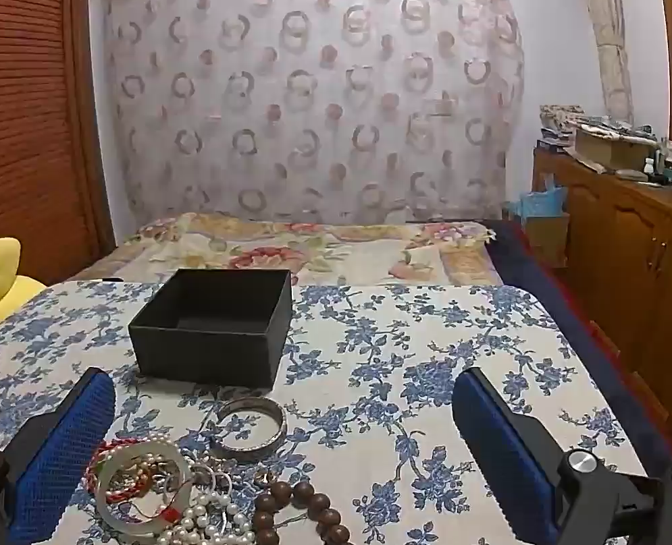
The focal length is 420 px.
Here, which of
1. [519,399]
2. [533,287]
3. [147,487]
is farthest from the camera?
[533,287]

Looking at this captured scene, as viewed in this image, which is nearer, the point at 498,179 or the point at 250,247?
the point at 250,247

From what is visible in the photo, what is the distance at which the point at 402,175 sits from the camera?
2.196 m

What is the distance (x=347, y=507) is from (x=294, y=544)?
0.139 ft

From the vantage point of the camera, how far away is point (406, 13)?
184.2 centimetres

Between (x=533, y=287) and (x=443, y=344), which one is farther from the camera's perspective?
(x=533, y=287)

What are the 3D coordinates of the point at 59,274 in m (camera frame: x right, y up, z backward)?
(-0.896, -0.013, -1.145)

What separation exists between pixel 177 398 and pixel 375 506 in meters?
0.193

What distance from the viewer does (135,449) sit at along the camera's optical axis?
0.816 ft

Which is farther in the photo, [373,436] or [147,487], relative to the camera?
[373,436]

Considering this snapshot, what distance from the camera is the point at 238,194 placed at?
2253 mm

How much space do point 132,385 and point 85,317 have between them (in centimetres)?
17.4

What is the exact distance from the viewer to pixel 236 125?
6.892 ft

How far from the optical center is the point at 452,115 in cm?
203.9

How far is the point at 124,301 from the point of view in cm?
49.2

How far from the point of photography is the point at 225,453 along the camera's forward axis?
272mm

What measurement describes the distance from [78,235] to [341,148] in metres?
1.401

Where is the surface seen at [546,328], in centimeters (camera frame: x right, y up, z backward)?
(23.3, -6.3, -41.6)

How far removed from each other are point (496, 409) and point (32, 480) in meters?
0.102

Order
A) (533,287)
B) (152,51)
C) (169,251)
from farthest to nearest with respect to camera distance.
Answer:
1. (152,51)
2. (169,251)
3. (533,287)

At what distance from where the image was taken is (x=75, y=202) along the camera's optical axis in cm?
122.6

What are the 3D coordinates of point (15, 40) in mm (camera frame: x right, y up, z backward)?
(-909, 680, -797)

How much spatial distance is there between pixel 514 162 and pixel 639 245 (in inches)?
41.55
